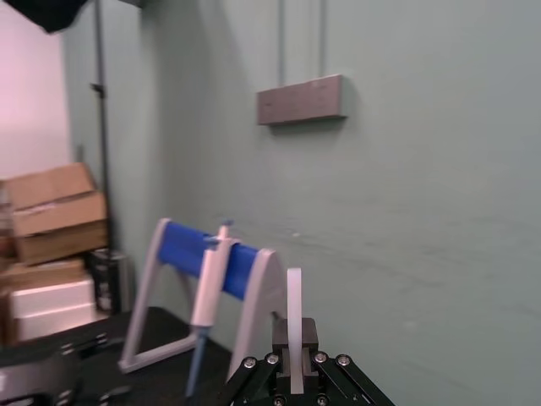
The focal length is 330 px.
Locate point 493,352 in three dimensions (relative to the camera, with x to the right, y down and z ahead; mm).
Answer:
(385, 253, 579)

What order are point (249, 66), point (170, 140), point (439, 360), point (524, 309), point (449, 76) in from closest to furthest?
1. point (524, 309)
2. point (449, 76)
3. point (439, 360)
4. point (249, 66)
5. point (170, 140)

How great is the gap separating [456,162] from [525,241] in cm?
16.8

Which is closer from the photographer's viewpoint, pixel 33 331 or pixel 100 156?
pixel 33 331

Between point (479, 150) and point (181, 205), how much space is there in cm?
99.8

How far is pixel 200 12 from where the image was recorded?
1.077m

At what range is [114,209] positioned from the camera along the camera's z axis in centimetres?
175.6

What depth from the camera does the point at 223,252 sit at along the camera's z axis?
449mm

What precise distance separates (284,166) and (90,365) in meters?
0.611

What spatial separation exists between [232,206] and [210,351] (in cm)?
48.3

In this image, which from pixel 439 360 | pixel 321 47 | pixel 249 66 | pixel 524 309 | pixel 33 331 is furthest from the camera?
pixel 33 331

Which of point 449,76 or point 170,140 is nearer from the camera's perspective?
point 449,76

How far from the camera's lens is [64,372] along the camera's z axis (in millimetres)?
395

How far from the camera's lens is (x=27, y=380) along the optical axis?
378 mm

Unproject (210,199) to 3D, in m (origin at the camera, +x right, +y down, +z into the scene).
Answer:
(-0.213, -0.031, 1.128)

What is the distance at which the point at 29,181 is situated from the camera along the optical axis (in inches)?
60.01

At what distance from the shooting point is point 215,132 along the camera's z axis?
3.543 ft

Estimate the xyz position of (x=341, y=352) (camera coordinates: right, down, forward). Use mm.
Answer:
(164, 350, 807)

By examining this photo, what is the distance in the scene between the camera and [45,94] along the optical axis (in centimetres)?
214.2

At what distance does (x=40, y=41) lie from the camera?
6.886 feet

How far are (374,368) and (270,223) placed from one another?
0.442 metres

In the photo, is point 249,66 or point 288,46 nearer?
point 288,46

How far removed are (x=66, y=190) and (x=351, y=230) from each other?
1464mm
